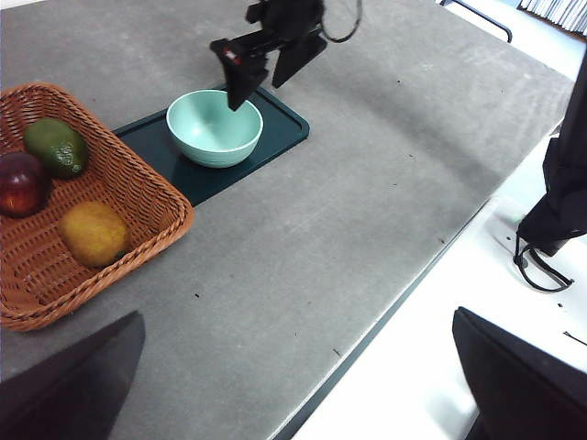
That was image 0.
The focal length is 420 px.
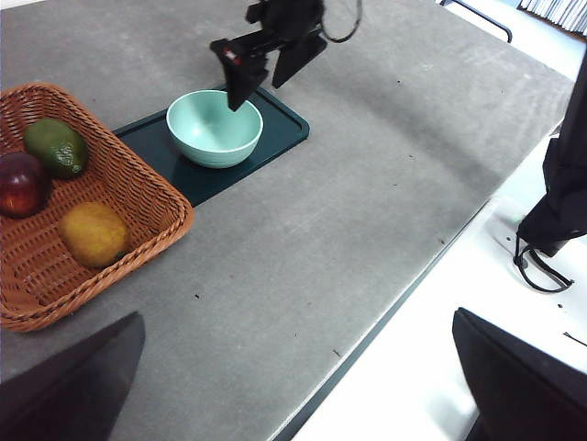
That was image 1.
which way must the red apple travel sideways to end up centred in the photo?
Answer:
Right.
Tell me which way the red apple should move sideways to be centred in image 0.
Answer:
Right.
